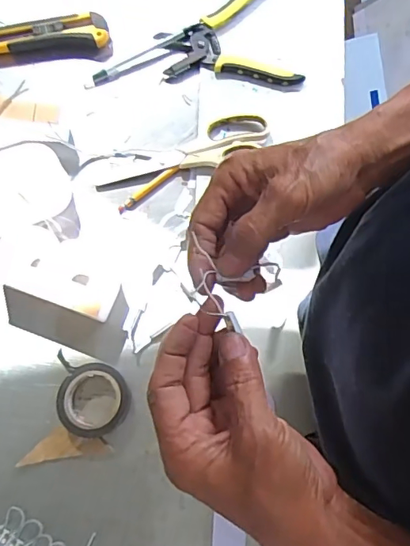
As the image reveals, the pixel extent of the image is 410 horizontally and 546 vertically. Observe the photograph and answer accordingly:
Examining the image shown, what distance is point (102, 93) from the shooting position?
20.97 inches

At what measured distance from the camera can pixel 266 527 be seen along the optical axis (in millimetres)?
271

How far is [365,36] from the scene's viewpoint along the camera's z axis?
1.35m

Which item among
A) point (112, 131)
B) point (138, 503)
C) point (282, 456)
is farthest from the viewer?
point (112, 131)

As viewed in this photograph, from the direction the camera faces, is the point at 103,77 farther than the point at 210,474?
Yes

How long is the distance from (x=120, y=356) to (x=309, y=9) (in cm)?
44.9

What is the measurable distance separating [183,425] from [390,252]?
16.0 cm

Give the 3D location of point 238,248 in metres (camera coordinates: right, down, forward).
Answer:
(0.021, -0.016, 0.299)

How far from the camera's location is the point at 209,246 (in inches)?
12.66

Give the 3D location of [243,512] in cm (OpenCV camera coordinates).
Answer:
(2.1, 12.6, 27.6)

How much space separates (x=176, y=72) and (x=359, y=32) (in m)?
1.11

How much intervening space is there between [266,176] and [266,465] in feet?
0.54

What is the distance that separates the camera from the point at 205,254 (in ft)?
1.04

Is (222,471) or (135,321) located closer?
(222,471)

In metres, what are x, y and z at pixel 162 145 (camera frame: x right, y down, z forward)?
(-0.046, -0.137, 0.518)

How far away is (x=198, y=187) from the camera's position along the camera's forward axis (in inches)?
20.10

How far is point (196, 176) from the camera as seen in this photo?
0.51 metres

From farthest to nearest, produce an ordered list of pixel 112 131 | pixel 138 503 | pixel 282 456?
pixel 112 131 > pixel 138 503 > pixel 282 456

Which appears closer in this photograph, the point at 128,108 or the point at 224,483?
the point at 224,483

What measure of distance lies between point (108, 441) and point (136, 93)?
356mm

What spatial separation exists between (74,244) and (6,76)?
0.724 ft

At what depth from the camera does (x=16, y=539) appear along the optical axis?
43.9cm

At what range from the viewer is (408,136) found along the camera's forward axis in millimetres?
313
